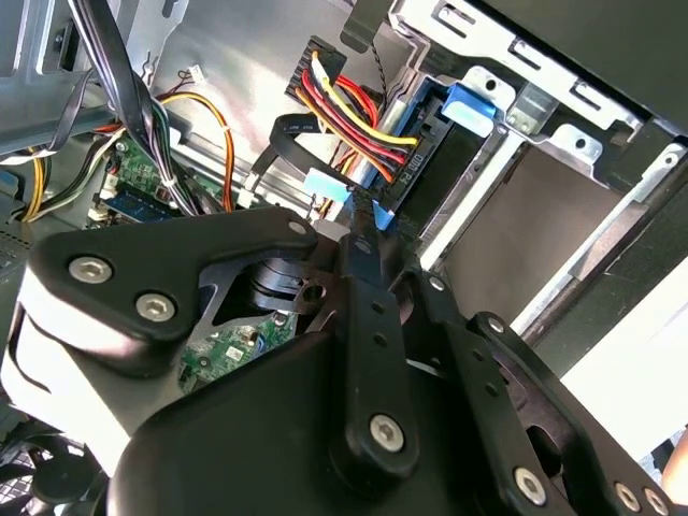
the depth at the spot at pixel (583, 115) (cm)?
12.6 cm

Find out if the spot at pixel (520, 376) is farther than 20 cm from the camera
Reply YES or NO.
NO

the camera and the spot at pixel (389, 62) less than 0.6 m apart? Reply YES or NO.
YES

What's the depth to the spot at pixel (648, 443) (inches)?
15.6 in

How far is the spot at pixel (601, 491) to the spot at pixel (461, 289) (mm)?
199 mm

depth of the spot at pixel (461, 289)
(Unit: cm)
27.1 cm

